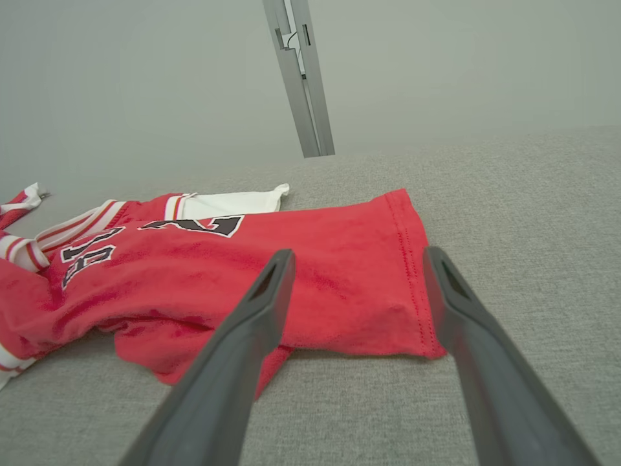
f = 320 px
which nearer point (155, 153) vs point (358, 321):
Point (358, 321).
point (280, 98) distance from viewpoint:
67.3 centimetres.
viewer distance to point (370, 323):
16.9 centimetres.
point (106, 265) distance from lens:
23.8 centimetres.
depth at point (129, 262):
23.6 centimetres.
